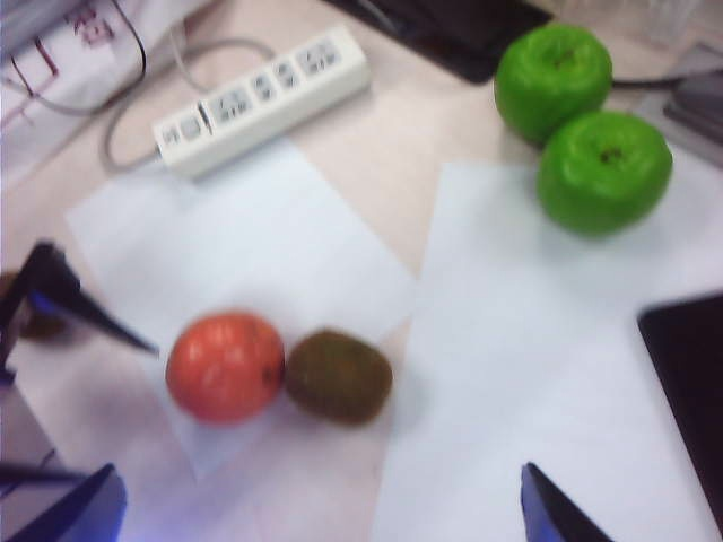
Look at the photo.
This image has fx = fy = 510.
In which lateral direction, left or right, does the white power strip located at (261, 101) sit relative to the gripper?
[a] right [b] left

b

Work out how far the white power strip located at (261, 101) is from the camera's viewpoint.
[a] 30.0 centimeters [b] 44.4 centimeters

b

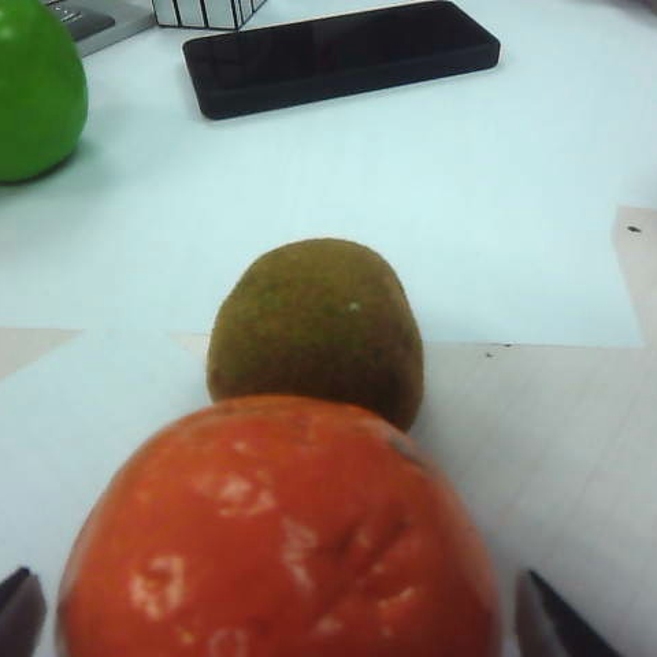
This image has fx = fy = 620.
Work out how far the flat black slab located at (341, 55) is from the camera's viewpoint.
[a] 34.1 centimeters [b] 16.1 centimeters [c] 7.6 centimeters

a

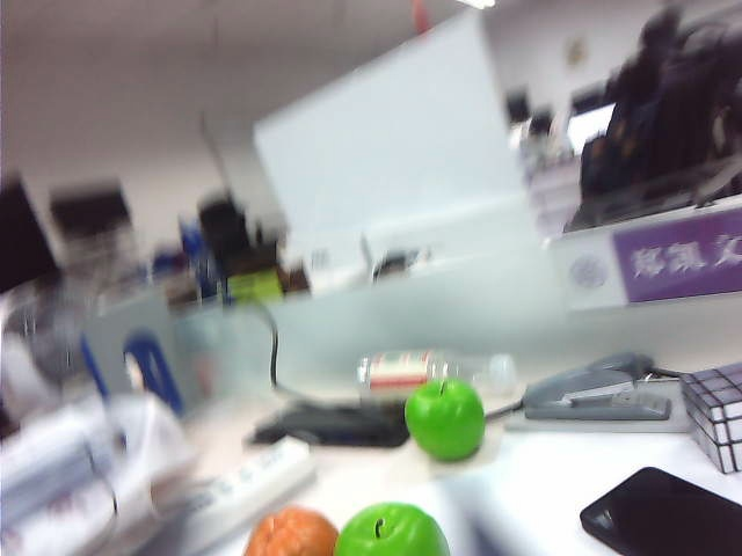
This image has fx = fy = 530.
Work out how far the orange-red fruit located at (291, 536) is from the camera's viewpoint.
[a] 147.4 centimeters [b] 37.8 centimeters [c] 74.6 centimeters

b

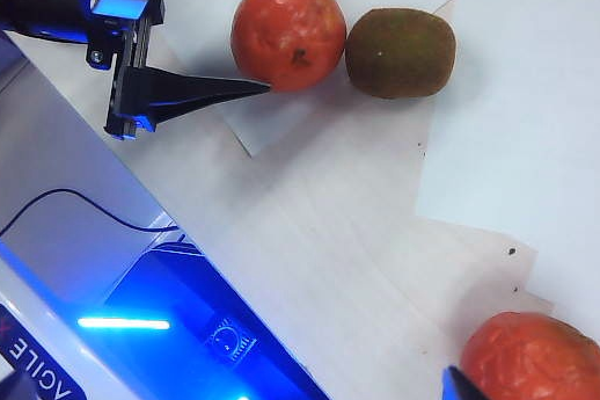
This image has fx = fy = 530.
Work out how far the kiwi located at (401, 51) is from the camera's viewpoint.
[a] 33.4 centimeters [b] 18.0 centimeters

a

